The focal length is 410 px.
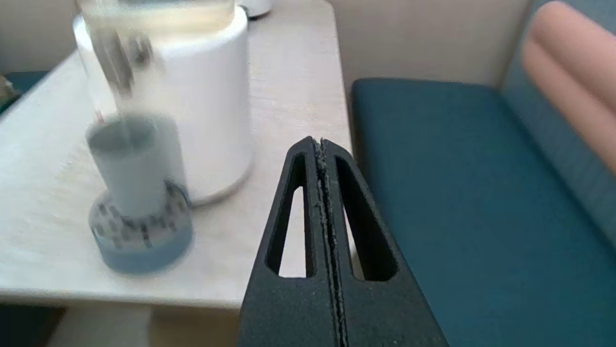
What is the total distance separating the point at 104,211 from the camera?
504mm

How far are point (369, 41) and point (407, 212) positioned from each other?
70.2 centimetres

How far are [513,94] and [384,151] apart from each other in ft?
1.887

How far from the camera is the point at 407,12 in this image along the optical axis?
140.1 centimetres

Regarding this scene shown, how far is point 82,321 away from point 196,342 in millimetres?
364

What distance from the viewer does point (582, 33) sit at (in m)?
1.071

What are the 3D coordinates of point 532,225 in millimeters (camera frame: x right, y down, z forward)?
(531, 122, 1026)

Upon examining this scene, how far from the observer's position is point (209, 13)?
45.4cm

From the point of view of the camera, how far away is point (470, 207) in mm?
1063

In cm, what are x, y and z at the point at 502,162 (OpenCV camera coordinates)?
(54.3, -3.2, 121.1)

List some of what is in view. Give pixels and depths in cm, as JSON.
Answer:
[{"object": "tap", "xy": [123, 60], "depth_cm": 40.0}]

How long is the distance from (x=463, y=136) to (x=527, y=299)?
57.4cm

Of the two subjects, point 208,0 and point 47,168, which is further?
point 47,168

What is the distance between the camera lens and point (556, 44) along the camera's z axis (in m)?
1.140

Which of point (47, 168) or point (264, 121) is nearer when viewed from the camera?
point (47, 168)

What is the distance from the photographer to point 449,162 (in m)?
1.196

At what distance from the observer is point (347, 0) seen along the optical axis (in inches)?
53.98

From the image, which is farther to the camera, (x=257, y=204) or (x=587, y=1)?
(x=587, y=1)
